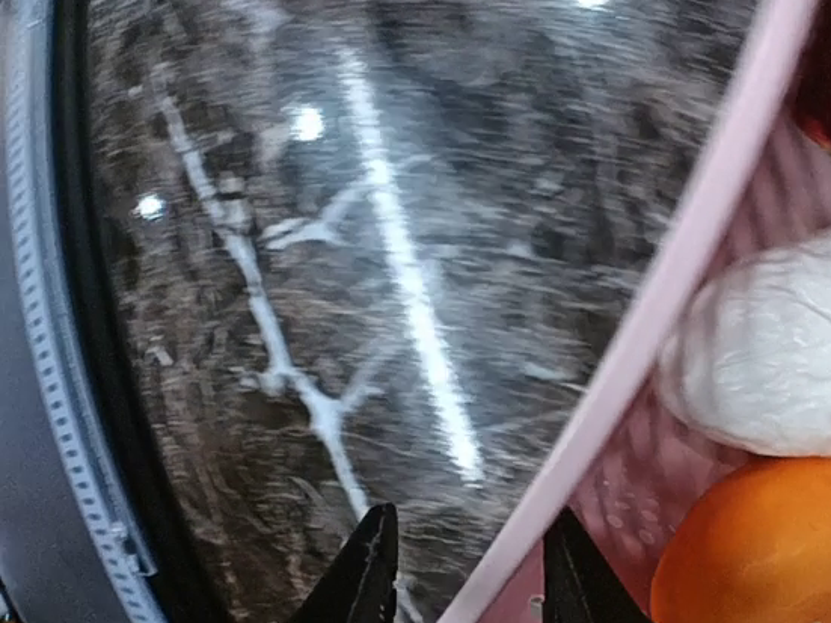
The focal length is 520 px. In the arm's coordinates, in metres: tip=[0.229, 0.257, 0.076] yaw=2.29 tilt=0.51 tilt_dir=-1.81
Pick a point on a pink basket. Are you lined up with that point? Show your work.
Pink basket: pixel (622, 454)
Spot straight below the gripper: (534, 426)
Error right in the image ≈ 0.028 m
Error up in the image ≈ -0.007 m
Image right, in the arm's axes = (cos(yaw), sin(yaw)) = (cos(2.29), sin(2.29)) = (-0.659, 0.752)
Image up, in the arm's axes = (-sin(yaw), cos(yaw)) = (-0.752, -0.659)
Move = error right * image right + error up * image up = 0.028 * (-0.659, 0.752) + (-0.007) * (-0.752, -0.659) = (-0.013, 0.026) m
Target = tip + move = (0.229, 0.257) + (-0.013, 0.026) = (0.216, 0.283) m
Distance to move = sqrt((-0.013)^2 + 0.026^2) = 0.029 m
Lined up (within 0.02 m)? 0.029 >= 0.02, so no
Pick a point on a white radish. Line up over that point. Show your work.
White radish: pixel (822, 347)
Spot straight below the gripper: (534, 426)
Error right in the image ≈ 0.071 m
Error up in the image ≈ 0.035 m
Image right, in the arm's axes = (cos(yaw), sin(yaw)) = (cos(2.29), sin(2.29)) = (-0.659, 0.752)
Image up, in the arm's axes = (-sin(yaw), cos(yaw)) = (-0.752, -0.659)
Move = error right * image right + error up * image up = 0.071 * (-0.659, 0.752) + 0.035 * (-0.752, -0.659) = (-0.073, 0.030) m
Target = tip + move = (0.229, 0.257) + (-0.073, 0.030) = (0.156, 0.287) m
Distance to move = sqrt((-0.073)^2 + 0.030^2) = 0.079 m
Lined up before moving (within 0.02 m)? 0.079 >= 0.02, so no
